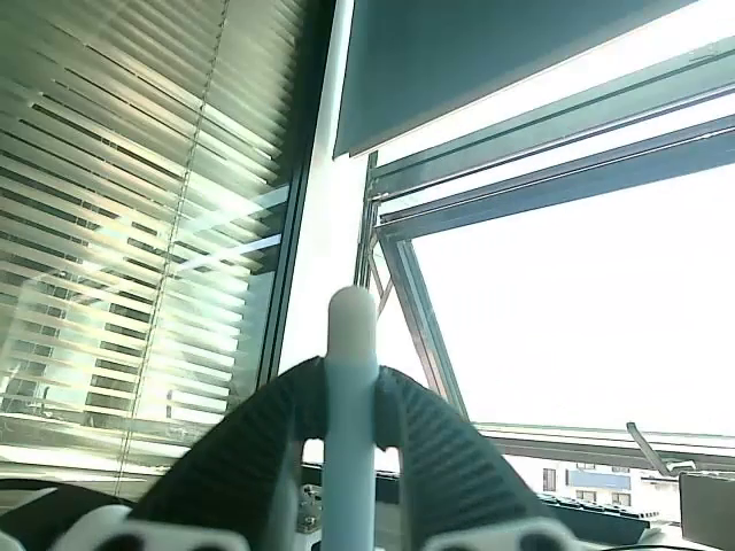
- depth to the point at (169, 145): 66.6cm.
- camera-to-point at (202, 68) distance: 70.8cm.
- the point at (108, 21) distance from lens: 62.0cm.
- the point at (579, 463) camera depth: 81.0cm.
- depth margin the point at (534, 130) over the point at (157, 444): 10.0cm.
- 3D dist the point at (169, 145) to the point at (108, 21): 15.5cm.
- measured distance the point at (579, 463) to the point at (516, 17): 64.4cm.
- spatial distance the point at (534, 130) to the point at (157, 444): 64.3cm.
